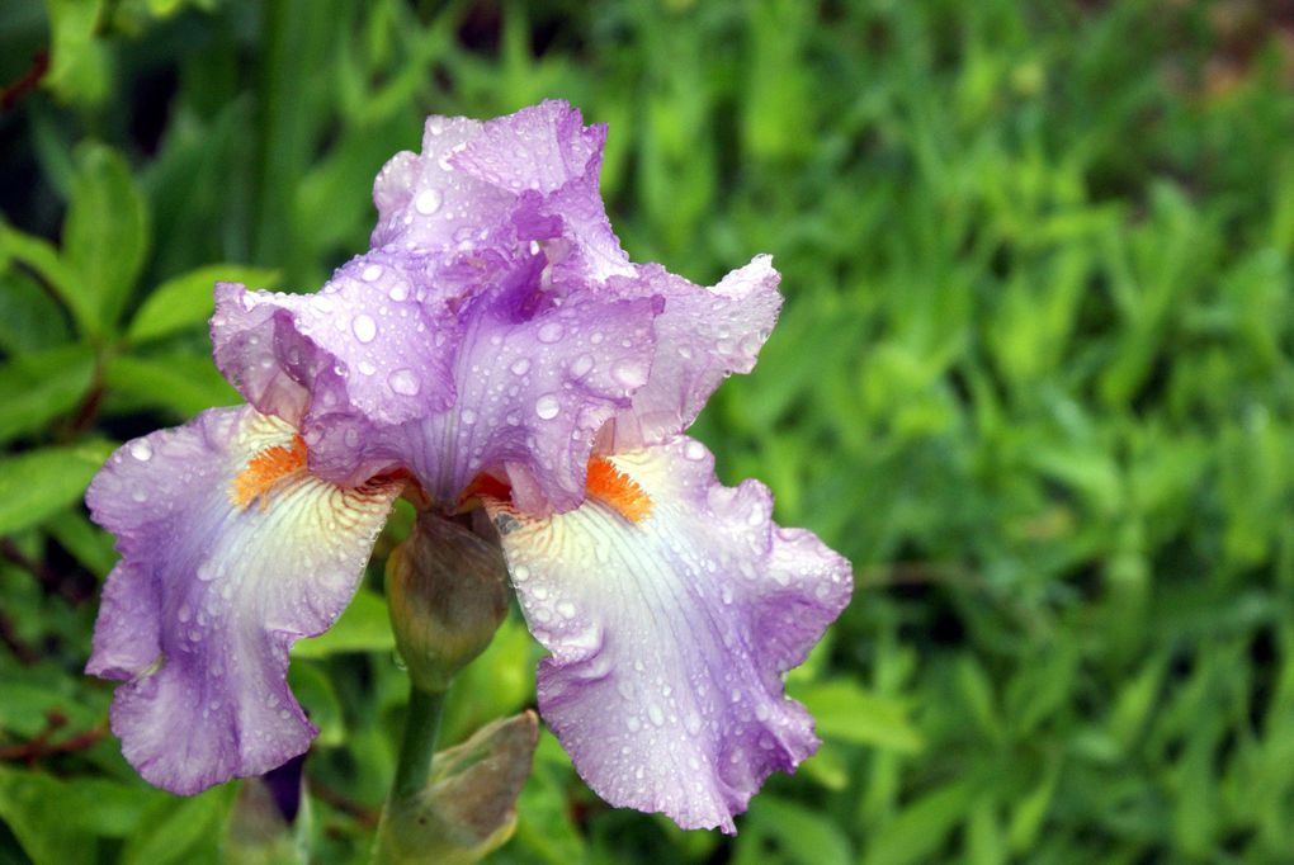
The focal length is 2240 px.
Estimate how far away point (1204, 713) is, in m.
0.627
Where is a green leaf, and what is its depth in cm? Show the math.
Position in the image: (105, 228)
Edge pixels: (100, 143), (112, 327)
Span in the image = √((112 − 100)² + (327 − 143)²) = 184 px
Real span ≈ 3.8 cm
Distance from the camera = focal length × real span ÷ span in the image = 2240 × 3.8 ÷ 184 = 46.3 cm
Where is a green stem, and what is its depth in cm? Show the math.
Position in the image: (416, 742)
Edge pixels: (402, 800), (430, 690)
Span in the image = √((430 − 402)² + (800 − 690)²) = 114 px
Real span ≈ 1.9 cm
Distance from the camera = focal length × real span ÷ span in the image = 2240 × 1.9 ÷ 114 = 37.3 cm
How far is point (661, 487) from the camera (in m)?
0.361
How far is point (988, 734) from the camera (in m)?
0.612
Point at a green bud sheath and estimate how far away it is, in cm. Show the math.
Position in the image: (444, 599)
Edge pixels: (437, 691), (450, 521)
Span in the image = √((450 − 437)² + (691 − 521)²) = 170 px
Real span ≈ 2.7 cm
Distance from the camera = focal length × real span ÷ span in the image = 2240 × 2.7 ÷ 170 = 35.6 cm
